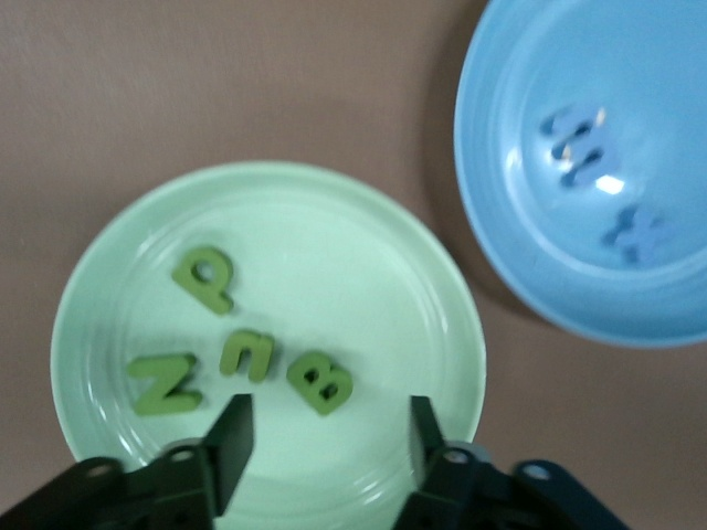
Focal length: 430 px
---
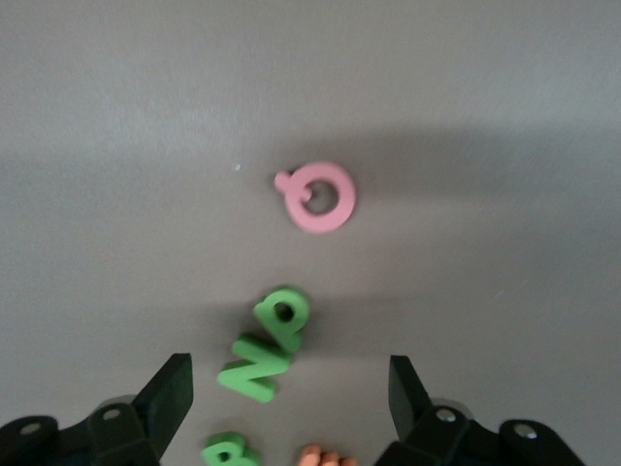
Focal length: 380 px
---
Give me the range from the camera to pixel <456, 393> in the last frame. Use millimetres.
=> 209 millimetres
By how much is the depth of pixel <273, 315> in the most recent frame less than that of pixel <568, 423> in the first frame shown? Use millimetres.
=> 42 millimetres
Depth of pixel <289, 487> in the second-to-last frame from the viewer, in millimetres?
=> 231 millimetres
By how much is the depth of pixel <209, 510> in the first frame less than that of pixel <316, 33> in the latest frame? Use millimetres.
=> 80 millimetres
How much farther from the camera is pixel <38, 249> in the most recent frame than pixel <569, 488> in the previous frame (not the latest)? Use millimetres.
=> 94 millimetres
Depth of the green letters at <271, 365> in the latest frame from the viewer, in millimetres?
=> 199 millimetres
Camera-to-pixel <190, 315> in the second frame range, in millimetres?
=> 201 millimetres
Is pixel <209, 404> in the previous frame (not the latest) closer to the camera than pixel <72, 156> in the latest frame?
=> no
